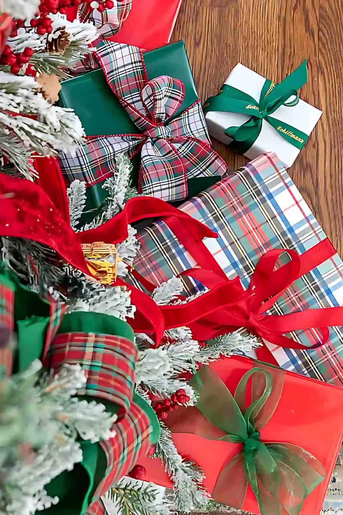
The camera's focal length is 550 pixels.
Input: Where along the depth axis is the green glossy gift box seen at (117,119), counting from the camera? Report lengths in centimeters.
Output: 61.7 cm.
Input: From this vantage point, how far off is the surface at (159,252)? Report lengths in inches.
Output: 22.9 in.
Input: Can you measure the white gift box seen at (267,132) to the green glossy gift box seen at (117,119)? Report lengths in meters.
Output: 0.183 m.
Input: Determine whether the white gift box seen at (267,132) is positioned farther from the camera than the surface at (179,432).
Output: Yes.
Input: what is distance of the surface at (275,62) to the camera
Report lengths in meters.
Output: 0.697 m.
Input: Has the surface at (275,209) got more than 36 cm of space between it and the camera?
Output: Yes.
